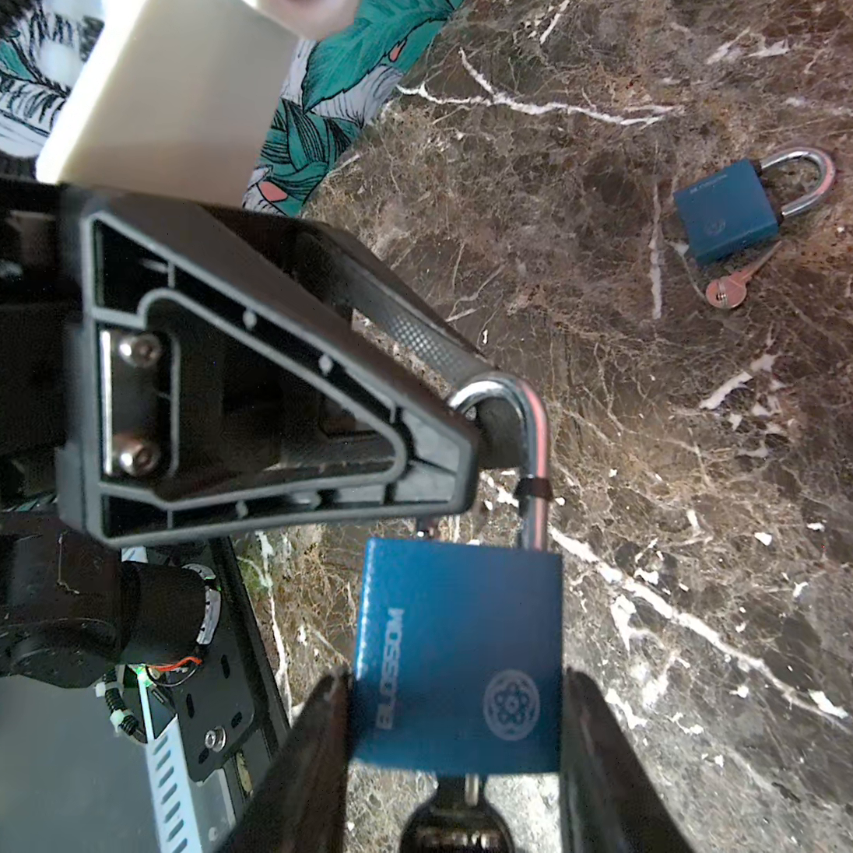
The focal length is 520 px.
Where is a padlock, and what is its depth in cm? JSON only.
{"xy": [731, 219], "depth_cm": 26.9}
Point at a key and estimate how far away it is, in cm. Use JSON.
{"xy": [726, 293], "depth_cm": 27.1}
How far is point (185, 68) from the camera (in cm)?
10.8
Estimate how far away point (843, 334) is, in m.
0.239
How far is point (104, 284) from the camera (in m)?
0.095
